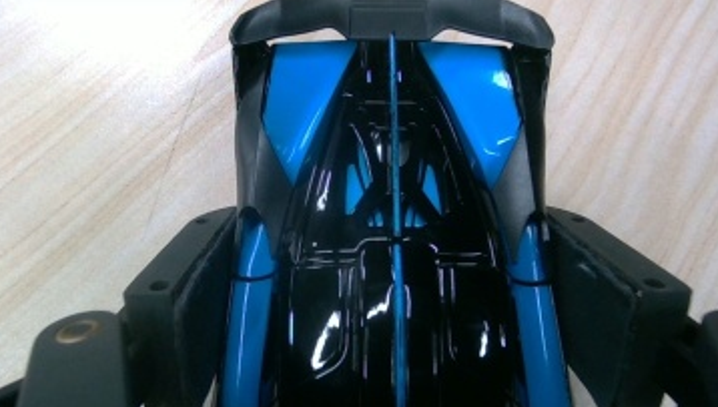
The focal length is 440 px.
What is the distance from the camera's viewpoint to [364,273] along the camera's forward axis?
7.3 cm

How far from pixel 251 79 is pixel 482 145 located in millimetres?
45

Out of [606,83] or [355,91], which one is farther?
[606,83]

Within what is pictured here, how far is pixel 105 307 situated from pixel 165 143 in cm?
4.6

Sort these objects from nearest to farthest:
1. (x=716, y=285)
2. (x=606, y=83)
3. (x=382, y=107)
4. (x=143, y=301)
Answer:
1. (x=143, y=301)
2. (x=382, y=107)
3. (x=716, y=285)
4. (x=606, y=83)

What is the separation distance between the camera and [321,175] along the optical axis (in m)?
0.08

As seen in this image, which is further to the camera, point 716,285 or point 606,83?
point 606,83

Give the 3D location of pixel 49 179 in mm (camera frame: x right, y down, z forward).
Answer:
(-84, -7, 114)

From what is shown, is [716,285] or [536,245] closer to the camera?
[536,245]

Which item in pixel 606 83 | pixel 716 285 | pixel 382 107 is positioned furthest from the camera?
pixel 606 83

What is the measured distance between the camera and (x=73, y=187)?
11.4 cm

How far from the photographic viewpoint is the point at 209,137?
4.74 inches

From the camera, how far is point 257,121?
3.18 inches

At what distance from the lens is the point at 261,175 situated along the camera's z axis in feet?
0.26

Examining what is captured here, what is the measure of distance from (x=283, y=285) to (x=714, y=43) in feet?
0.50

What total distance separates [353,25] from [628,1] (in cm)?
11.2

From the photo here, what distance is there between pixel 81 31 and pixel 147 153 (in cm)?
5.1

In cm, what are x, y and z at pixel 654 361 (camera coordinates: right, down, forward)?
(4.3, 2.3, 6.4)

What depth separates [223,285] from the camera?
0.08 m

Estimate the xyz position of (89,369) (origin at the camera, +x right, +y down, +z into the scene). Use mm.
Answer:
(-33, 21, 52)

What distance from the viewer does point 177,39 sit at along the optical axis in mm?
132

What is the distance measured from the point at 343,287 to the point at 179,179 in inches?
2.60

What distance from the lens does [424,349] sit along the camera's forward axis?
6.9 centimetres
